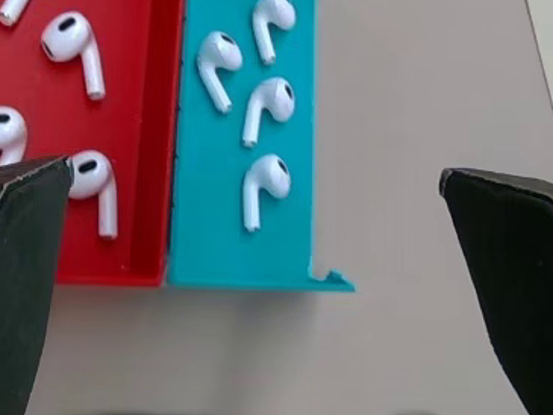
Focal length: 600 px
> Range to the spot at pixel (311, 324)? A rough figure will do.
around 247 millimetres
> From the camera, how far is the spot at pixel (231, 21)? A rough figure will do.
around 242 millimetres
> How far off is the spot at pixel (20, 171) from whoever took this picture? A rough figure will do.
around 85 millimetres
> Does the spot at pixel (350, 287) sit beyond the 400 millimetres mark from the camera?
no
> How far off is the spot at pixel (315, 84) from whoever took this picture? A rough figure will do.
around 261 millimetres
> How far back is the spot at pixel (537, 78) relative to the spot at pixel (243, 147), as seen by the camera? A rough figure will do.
around 100 millimetres
